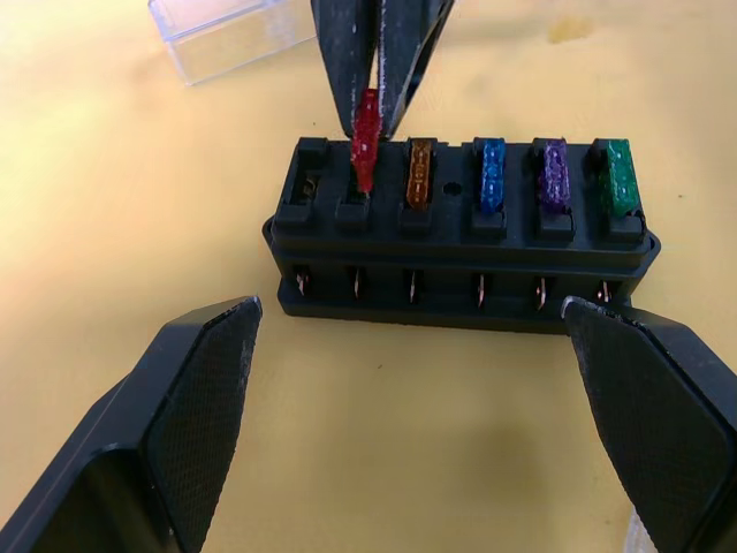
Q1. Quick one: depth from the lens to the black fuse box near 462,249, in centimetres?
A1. about 11.1 centimetres

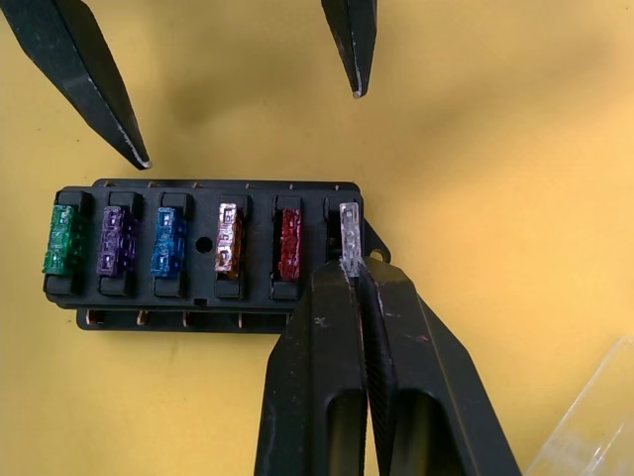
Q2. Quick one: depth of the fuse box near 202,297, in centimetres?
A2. about 10.9 centimetres

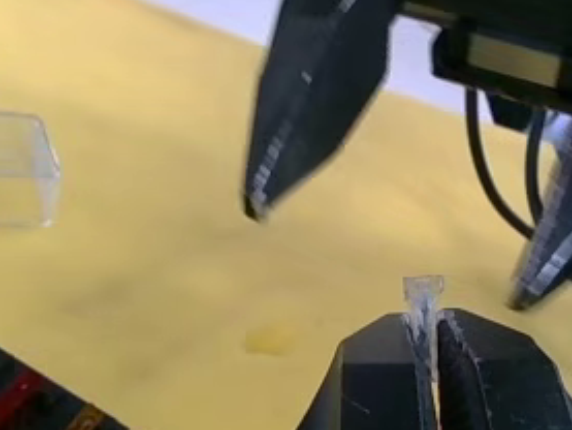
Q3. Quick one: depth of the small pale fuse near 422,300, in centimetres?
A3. about 9.7 centimetres

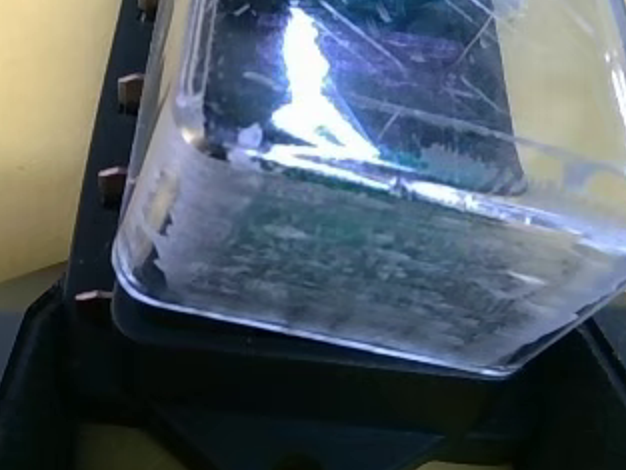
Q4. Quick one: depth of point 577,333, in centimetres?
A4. about 7.6 centimetres

